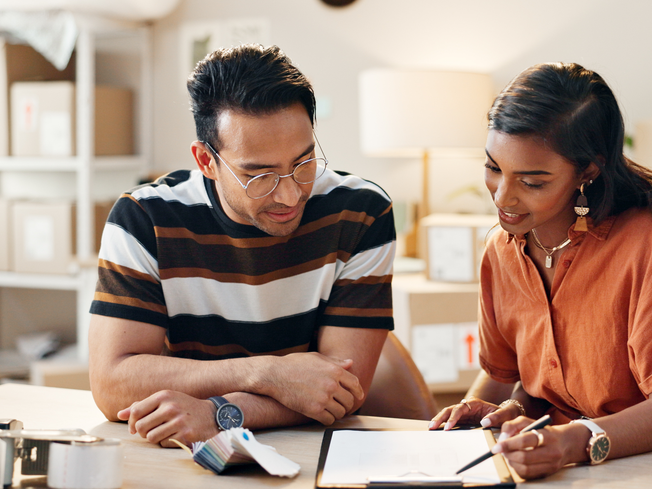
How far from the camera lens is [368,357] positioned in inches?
50.8

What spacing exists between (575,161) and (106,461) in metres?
0.80

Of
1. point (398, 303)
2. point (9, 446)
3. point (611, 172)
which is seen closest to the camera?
point (9, 446)

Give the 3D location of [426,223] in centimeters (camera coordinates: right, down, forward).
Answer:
(37, -8, 270)

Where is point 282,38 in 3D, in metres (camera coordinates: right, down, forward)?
(-0.20, -0.95, 3.41)

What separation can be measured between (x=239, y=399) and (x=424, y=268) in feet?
5.84

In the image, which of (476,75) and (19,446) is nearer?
(19,446)

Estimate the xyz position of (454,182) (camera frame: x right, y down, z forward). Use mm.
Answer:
(563, -274, 3216)

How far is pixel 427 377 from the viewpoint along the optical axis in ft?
8.77

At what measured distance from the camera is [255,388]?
46.0 inches

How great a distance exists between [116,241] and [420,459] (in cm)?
67

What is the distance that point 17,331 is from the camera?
378 centimetres

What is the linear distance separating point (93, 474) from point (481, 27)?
2.69 metres

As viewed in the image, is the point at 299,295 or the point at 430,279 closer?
the point at 299,295

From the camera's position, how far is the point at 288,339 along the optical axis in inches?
55.0

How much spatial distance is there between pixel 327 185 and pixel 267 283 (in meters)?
0.23

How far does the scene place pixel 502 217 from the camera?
4.00 ft

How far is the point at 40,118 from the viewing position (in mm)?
3215

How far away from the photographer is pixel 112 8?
317 centimetres

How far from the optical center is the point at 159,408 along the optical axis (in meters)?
1.09

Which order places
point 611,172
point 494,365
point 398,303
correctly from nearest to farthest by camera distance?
point 611,172 → point 494,365 → point 398,303

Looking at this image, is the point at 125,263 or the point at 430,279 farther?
the point at 430,279

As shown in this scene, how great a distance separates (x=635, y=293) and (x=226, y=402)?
65 centimetres
